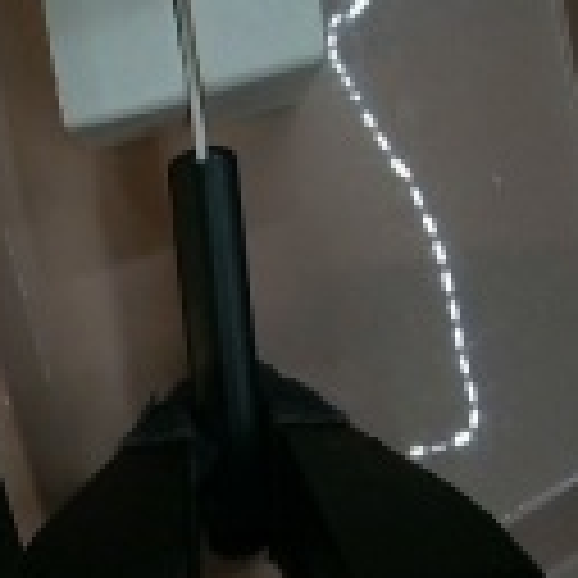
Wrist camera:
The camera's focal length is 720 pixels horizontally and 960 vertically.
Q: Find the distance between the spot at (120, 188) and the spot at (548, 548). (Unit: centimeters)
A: 11.3cm
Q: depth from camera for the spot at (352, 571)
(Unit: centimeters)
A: 8.1cm
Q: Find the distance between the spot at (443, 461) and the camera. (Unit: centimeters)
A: 16.9cm
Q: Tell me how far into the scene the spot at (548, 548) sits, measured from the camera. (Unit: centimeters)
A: 16.7cm
